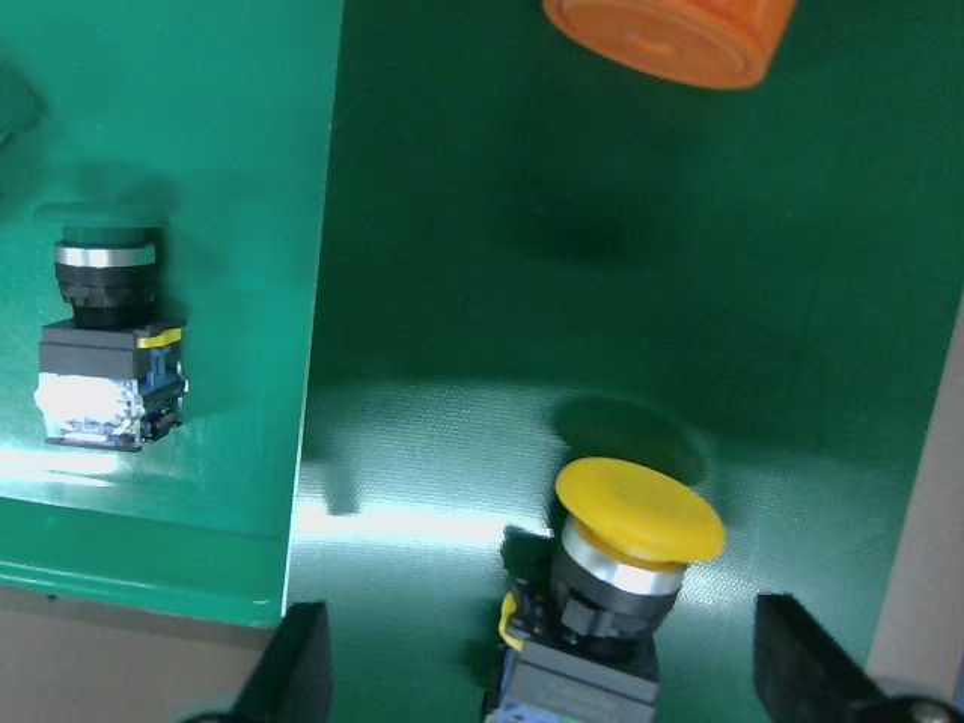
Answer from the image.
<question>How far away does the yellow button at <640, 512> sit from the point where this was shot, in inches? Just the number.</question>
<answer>6.0</answer>
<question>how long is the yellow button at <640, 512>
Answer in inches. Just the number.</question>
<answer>1.5</answer>
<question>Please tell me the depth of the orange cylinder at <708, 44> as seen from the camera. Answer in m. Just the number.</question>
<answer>0.124</answer>
